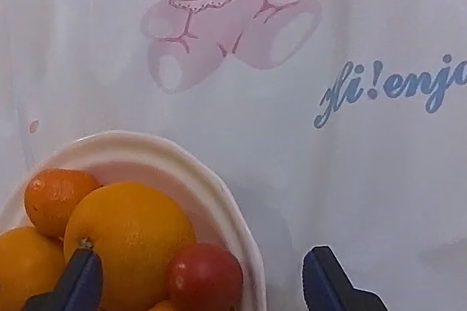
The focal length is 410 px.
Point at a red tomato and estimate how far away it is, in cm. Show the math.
Location: (205, 278)
Opposite edges: (167, 279), (243, 279)
Span in pixels = 243 - 167 = 76 px
Physical span ≈ 3.0 cm
Depth = focal length · physical span / span in pixels = 410 · 3.0 / 76 = 16.2 cm
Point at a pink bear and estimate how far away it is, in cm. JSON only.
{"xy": [224, 9], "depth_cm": 23.0}
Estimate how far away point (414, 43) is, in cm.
16.3
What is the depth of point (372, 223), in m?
0.150
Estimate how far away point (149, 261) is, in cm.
16.6
